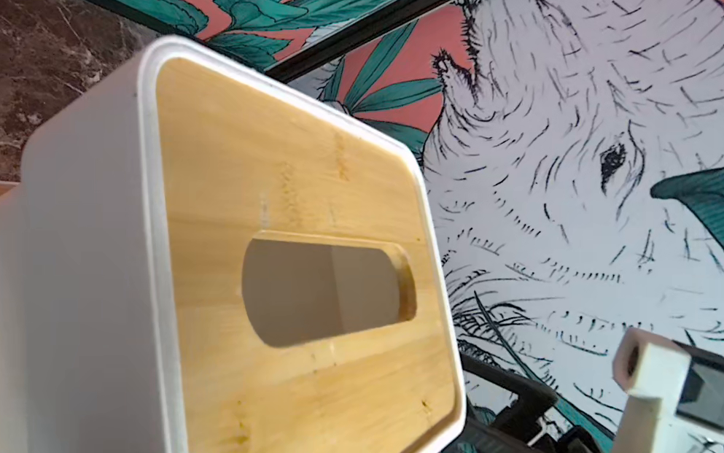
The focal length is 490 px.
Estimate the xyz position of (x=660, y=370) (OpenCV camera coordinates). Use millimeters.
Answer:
(145, 67, 290)

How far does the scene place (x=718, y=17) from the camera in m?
0.679

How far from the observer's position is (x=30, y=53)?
475mm

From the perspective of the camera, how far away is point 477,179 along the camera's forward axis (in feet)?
2.592

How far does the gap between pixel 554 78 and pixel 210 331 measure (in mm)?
735

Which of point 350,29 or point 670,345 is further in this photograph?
point 350,29

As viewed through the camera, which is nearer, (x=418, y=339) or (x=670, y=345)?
(x=418, y=339)

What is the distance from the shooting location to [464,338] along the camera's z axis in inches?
31.07

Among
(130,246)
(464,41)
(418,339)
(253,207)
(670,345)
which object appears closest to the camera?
(130,246)

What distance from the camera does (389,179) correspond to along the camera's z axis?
22.4cm

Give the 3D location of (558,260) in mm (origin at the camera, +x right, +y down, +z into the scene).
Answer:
(252, 41, 740)

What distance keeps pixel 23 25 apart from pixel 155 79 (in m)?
0.511

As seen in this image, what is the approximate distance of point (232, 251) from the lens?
0.126 m

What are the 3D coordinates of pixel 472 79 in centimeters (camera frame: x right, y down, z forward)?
(15.9, -21.2, 80.3)

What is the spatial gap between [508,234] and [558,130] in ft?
0.488

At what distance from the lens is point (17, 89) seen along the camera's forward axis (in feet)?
1.491

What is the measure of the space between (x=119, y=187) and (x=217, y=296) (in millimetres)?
36

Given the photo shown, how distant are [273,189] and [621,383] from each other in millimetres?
242

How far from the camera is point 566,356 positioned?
0.732 m

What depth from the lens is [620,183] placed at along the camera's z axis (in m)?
0.712

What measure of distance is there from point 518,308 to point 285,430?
2.204 ft

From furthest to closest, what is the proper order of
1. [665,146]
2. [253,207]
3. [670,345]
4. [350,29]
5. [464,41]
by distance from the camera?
[350,29] > [464,41] > [665,146] > [670,345] > [253,207]

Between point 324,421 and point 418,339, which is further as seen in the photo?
point 418,339
